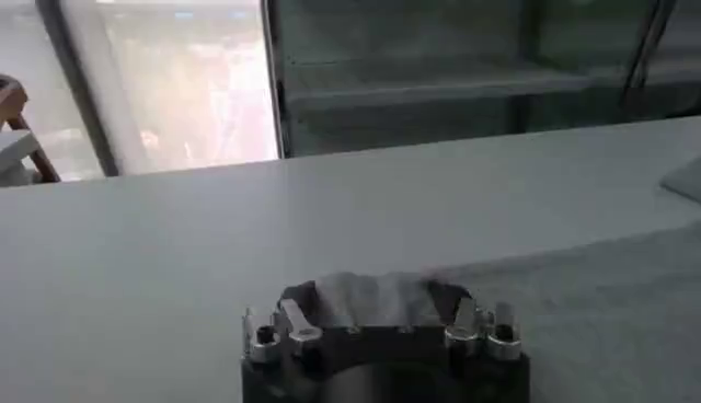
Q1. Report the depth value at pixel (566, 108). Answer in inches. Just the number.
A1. 48.6

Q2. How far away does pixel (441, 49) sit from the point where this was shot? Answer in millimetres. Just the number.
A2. 1312

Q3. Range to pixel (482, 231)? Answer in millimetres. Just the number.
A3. 271

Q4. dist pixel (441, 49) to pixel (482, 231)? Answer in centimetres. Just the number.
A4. 121.8

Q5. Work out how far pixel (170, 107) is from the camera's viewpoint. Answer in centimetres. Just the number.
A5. 142.0

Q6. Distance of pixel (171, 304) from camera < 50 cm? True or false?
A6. true

